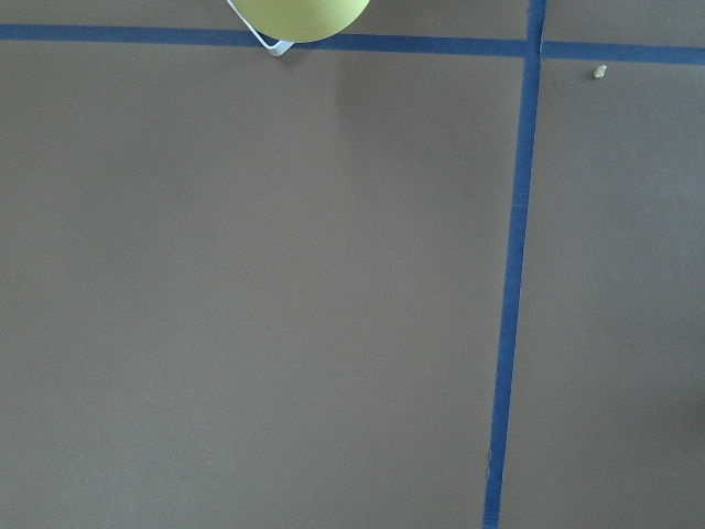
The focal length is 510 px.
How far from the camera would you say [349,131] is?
1.039ft

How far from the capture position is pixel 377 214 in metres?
0.320

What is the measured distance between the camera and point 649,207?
306 millimetres

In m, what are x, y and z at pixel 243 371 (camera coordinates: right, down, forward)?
(-0.071, 0.068, 0.335)

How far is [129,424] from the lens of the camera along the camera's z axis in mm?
345

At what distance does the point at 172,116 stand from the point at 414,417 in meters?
0.246

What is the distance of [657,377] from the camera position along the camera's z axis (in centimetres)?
31.4

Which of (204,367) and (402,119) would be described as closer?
(402,119)

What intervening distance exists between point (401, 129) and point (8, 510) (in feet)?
1.235

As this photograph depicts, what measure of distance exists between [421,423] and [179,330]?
169 millimetres

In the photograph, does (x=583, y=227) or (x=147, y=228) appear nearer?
(x=583, y=227)

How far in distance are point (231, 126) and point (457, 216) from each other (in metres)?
0.152

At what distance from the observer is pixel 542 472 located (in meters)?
0.325

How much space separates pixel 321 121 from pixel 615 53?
0.178m

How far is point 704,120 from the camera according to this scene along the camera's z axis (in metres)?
0.299

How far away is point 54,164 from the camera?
13.14 inches

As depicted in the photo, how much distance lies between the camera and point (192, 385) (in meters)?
0.339

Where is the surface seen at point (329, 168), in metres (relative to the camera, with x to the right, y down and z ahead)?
(-0.014, -0.062, 0.320)

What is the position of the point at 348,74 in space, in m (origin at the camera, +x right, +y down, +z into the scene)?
(-0.003, -0.118, 0.314)

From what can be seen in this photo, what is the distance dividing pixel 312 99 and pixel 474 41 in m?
0.103

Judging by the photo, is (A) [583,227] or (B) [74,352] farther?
(B) [74,352]
